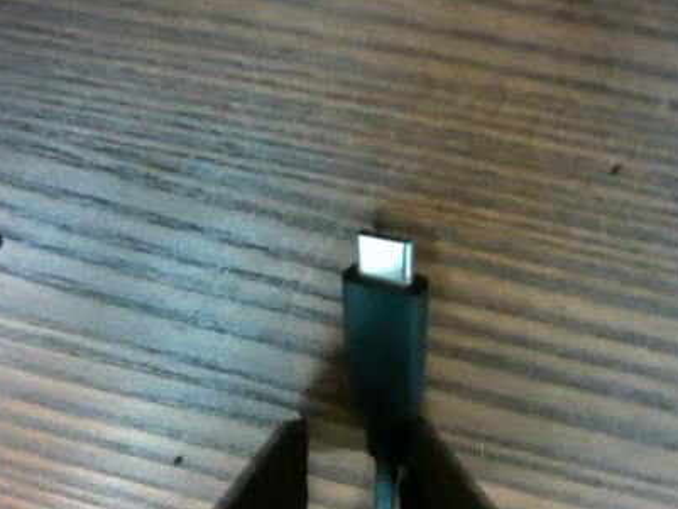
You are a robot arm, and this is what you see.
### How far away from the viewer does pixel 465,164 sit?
about 0.072 m

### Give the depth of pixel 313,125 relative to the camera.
about 0.074 m

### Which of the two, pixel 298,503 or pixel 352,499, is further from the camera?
pixel 352,499

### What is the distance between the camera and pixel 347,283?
about 0.078 m

